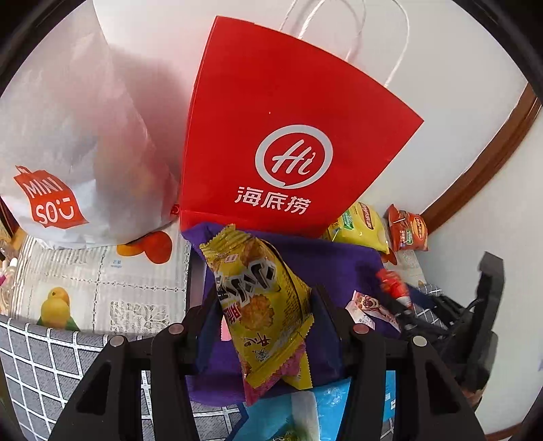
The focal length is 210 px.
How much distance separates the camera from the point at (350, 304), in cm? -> about 30.7 cm
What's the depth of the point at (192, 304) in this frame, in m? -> about 0.224 m
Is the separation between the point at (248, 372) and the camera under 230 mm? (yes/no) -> yes
